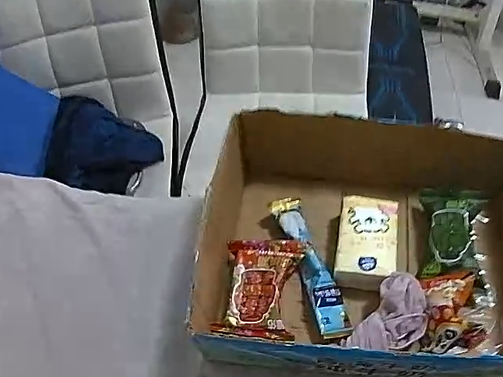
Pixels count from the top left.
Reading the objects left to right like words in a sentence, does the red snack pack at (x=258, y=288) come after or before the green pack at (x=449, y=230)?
Before.
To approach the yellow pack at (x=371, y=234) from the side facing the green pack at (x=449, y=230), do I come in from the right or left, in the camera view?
Right.
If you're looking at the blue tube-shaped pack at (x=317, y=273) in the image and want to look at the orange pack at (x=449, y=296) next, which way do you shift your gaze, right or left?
Right.
